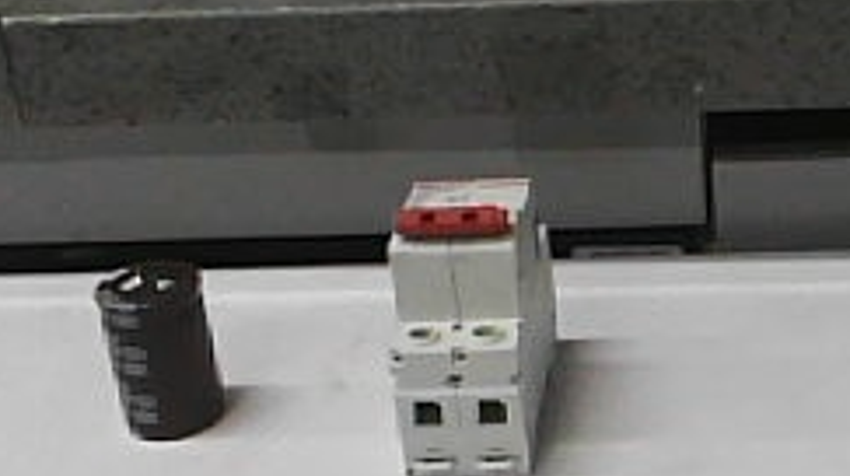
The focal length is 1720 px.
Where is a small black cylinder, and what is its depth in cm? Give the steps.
Position in the image: (148, 306)
Edge pixels: (142, 263), (179, 434)
Apparent span = sqrt((179 - 142)^2 + (434 - 263)^2) = 175 px
Real span: about 5.1 cm
Distance from the camera = focal length * real span / apparent span = 1720 * 5.1 / 175 = 50.1 cm
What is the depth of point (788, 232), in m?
0.591
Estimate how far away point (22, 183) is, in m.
0.609
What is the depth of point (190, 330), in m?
0.499
